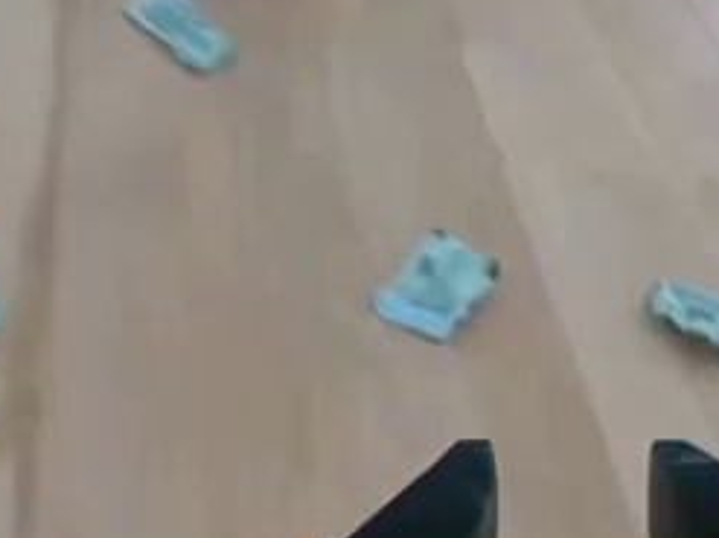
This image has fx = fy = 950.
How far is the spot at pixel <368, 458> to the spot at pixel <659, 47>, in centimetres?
36.5

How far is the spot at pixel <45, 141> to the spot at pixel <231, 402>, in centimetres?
13.9

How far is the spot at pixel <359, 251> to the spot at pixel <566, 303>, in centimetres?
8.6

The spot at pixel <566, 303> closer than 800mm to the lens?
yes

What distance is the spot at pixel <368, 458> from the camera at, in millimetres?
303

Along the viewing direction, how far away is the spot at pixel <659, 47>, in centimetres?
55.6

